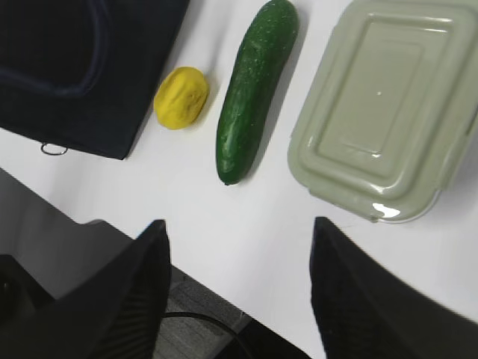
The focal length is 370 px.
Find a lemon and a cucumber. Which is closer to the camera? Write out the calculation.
Lemon: pixel (180, 98), depth: about 37.4 cm
Cucumber: pixel (255, 85), depth: about 32.5 cm
Comparison: 32.5 < 37.4
Closer to the camera: cucumber
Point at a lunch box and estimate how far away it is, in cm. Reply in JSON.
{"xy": [385, 112], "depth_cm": 22.9}
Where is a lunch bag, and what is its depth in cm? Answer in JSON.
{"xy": [83, 71], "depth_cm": 33.6}
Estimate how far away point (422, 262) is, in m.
0.26
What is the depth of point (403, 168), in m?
0.22
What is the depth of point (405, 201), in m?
0.22
